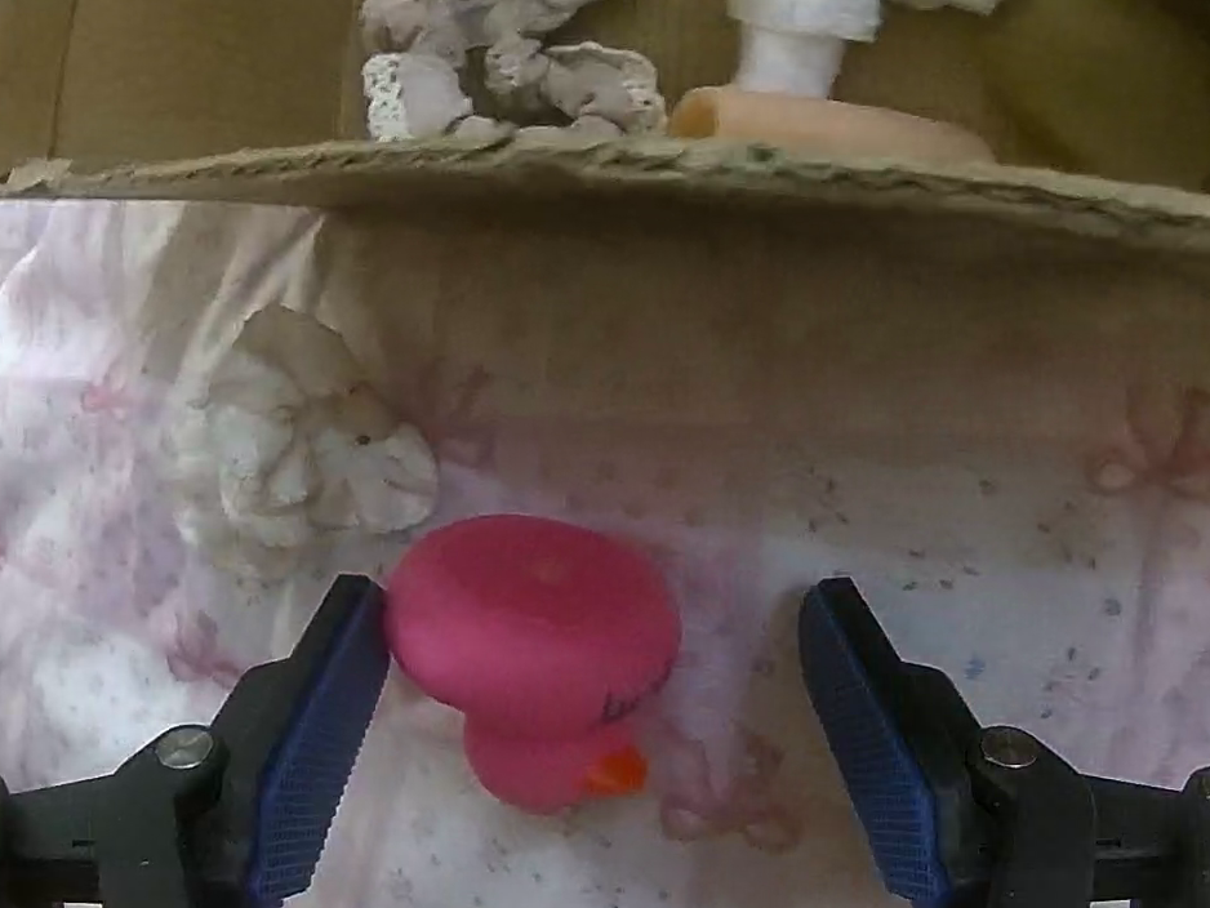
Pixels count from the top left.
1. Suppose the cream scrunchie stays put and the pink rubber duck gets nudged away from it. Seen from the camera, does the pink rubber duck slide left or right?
Right.
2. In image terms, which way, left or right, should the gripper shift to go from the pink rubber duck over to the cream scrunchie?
Left.
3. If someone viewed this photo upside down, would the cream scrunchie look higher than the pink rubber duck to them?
No.
